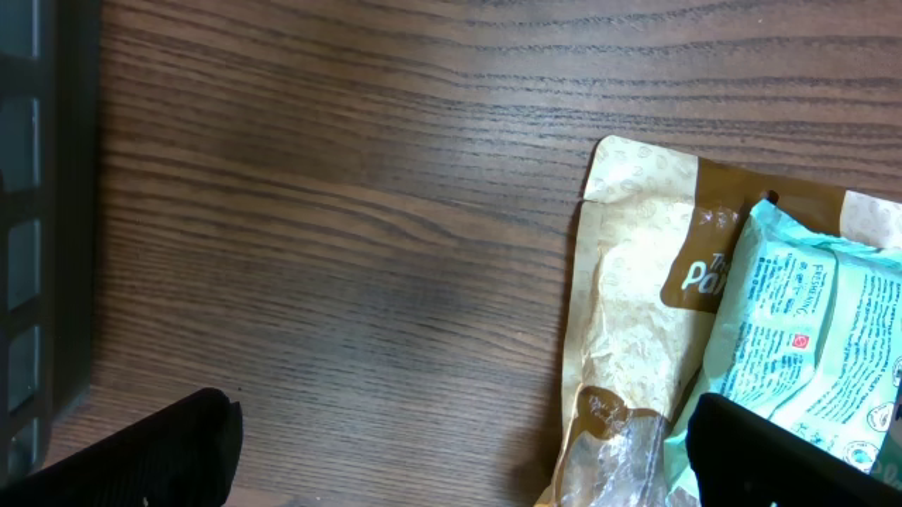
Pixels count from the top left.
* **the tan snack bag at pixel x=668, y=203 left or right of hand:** right
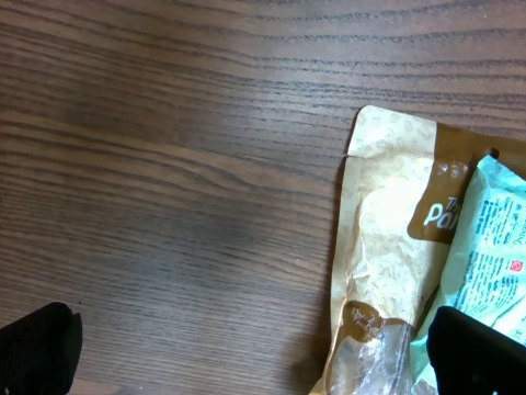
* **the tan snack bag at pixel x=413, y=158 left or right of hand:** right
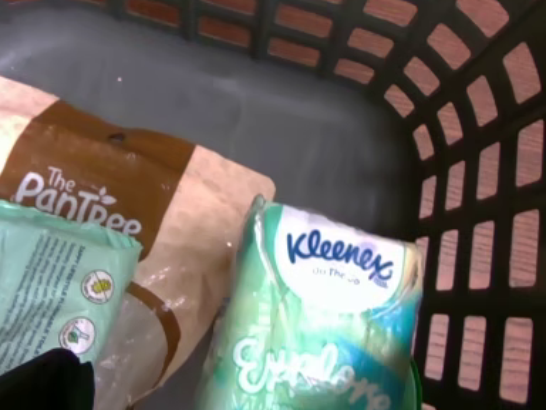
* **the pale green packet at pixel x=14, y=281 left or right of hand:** left
